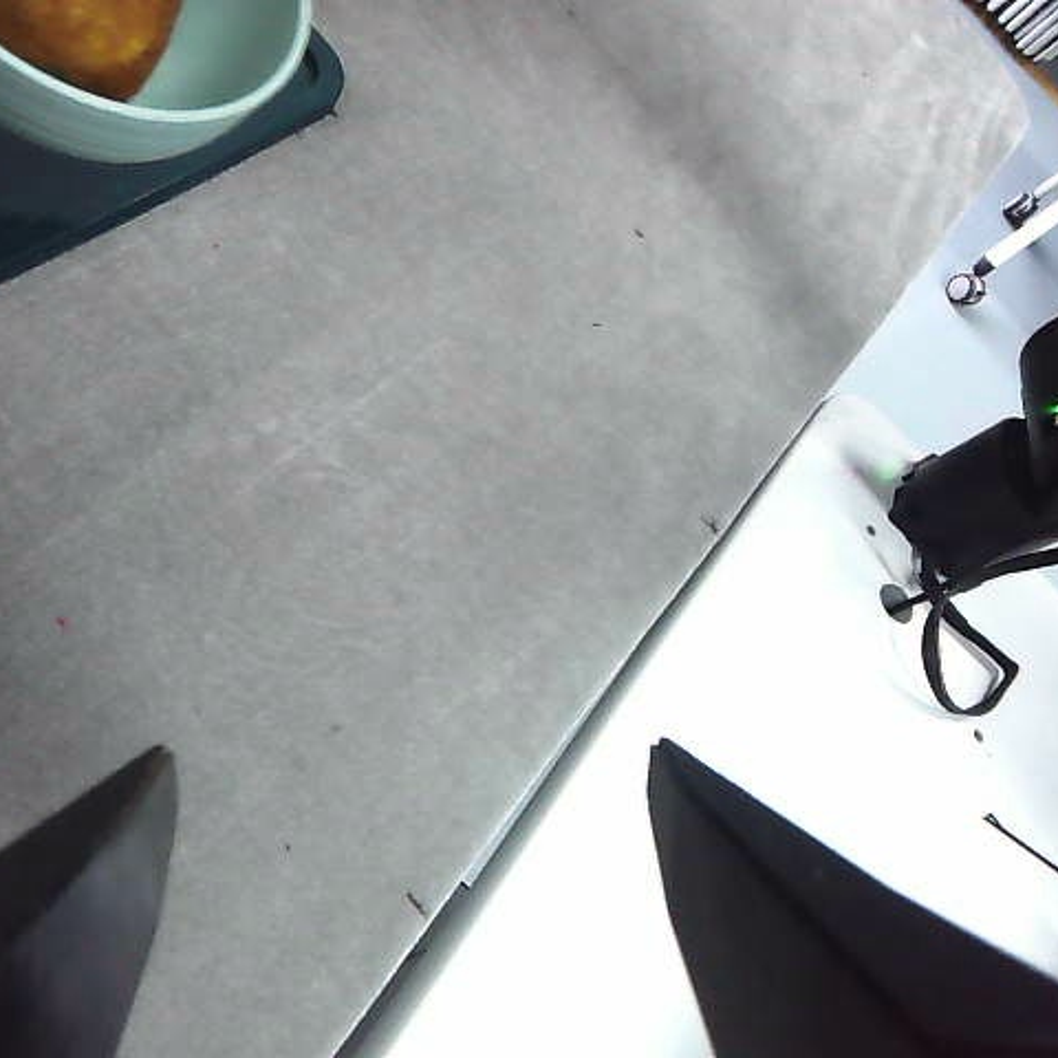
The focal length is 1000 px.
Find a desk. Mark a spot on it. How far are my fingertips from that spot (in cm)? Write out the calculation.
Where the fingertips would meet: pixel (424, 770), depth ≈ 12.3 cm
Desk: pixel (358, 441), depth ≈ 37.8 cm
Forward = object depth - fingertip depth = 37.8 - 12.3 = 25.5 cm
Right of the fingertips ≈ -2.3 cm
Down from the fingertips ≈ -6.3 cm
Total distance = √(forward² + right² + down²) = √(25.5² + (-2.3)² + (-6.3)²) = 26.4 cm
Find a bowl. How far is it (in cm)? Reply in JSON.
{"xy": [135, 135], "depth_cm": 29.0}
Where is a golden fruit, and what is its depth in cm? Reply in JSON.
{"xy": [80, 34], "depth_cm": 30.4}
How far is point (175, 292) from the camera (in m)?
0.37
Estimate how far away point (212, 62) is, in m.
0.34
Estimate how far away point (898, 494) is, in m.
0.51
